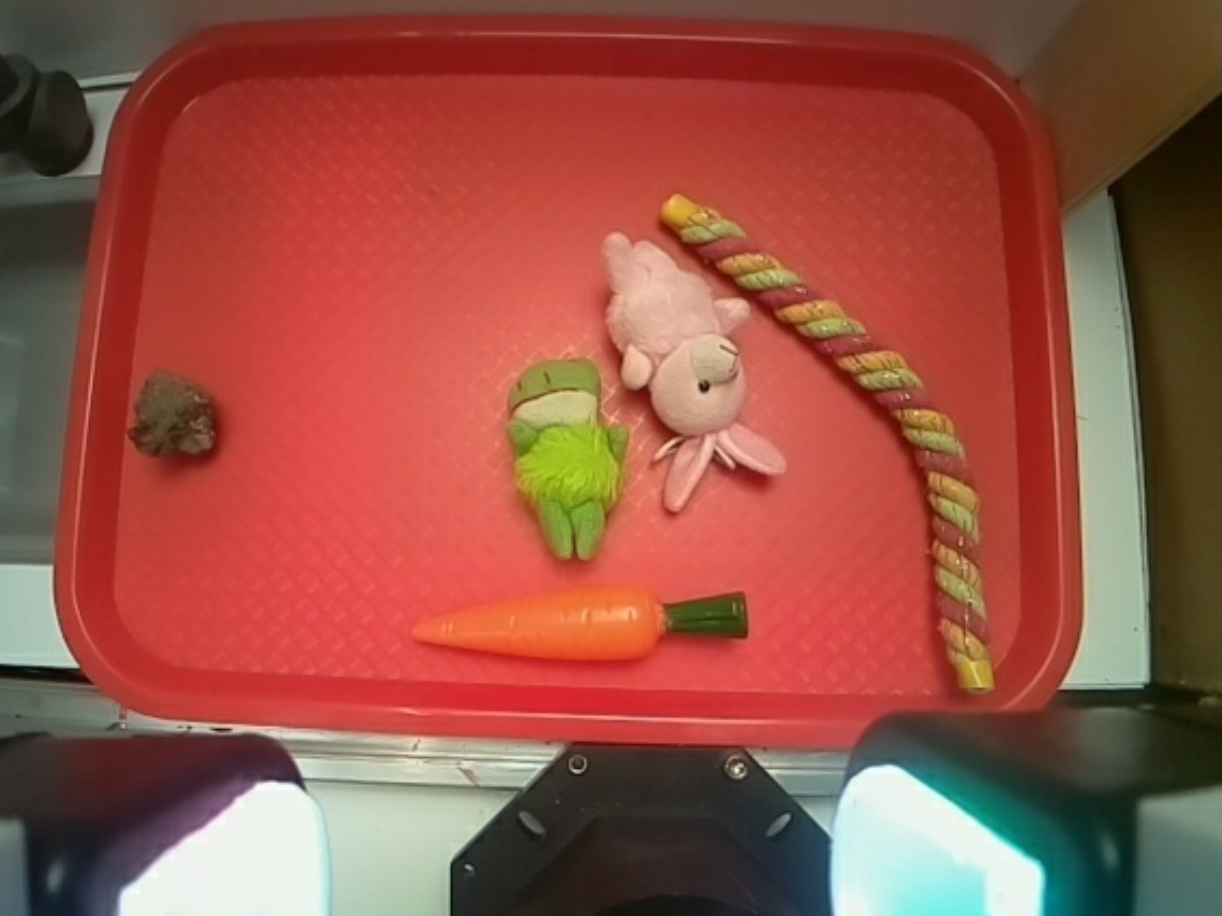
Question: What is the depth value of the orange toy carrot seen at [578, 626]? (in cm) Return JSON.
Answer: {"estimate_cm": 26.6}

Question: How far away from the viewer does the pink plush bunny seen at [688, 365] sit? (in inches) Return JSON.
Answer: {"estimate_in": 10.6}

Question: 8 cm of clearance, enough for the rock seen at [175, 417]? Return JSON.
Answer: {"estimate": true}

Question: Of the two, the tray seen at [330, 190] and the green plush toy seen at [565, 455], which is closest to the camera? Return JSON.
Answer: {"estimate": "green plush toy"}

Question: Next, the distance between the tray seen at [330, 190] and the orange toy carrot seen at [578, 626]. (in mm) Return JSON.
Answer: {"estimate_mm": 220}

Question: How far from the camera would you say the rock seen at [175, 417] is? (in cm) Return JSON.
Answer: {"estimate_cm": 28.3}

